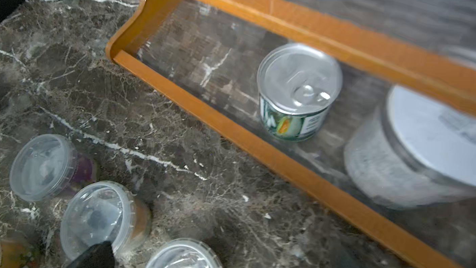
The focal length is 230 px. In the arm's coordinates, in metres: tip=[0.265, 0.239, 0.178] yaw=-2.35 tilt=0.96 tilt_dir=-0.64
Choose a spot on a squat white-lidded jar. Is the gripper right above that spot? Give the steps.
Squat white-lidded jar: at (442, 146)
Spot straight below the gripper: (249, 252)
Error right in the image ≈ 0.125 m
Error up in the image ≈ 0.052 m
Image right, in the arm's axes = (cos(yaw), sin(yaw)) = (cos(-2.35), sin(-2.35)) = (-0.703, -0.711)
Image up, in the arm's axes = (-sin(yaw), cos(yaw)) = (0.711, -0.703)
Move = error right × image right + error up × image up = 0.125 × (-0.703, -0.711) + 0.052 × (0.711, -0.703) = (-0.051, -0.125) m
New position = tip + move = (0.265, 0.239) + (-0.051, -0.125) = (0.214, 0.114) m
Length of the move = √((-0.051)² + (-0.125)²) = 0.135 m
Lined up (within 0.02 m)? 0.135 ≥ 0.02, so no
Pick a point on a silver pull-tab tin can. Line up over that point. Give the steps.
Silver pull-tab tin can: at (300, 94)
Spot straight below the gripper: (249, 252)
Error right in the image ≈ 0.059 m
Error up in the image ≈ 0.118 m
Image right, in the arm's axes = (cos(yaw), sin(yaw)) = (cos(-2.35), sin(-2.35)) = (-0.703, -0.711)
Image up, in the arm's axes = (-sin(yaw), cos(yaw)) = (0.711, -0.703)
Move = error right × image right + error up × image up = 0.059 × (-0.703, -0.711) + 0.118 × (0.711, -0.703) = (0.042, -0.125) m
New position = tip + move = (0.265, 0.239) + (0.042, -0.125) = (0.307, 0.114) m
Length of the move = √(0.042² + (-0.125)²) = 0.132 m
Already lined up (within 0.02 m)? 0.132 ≥ 0.02, so no
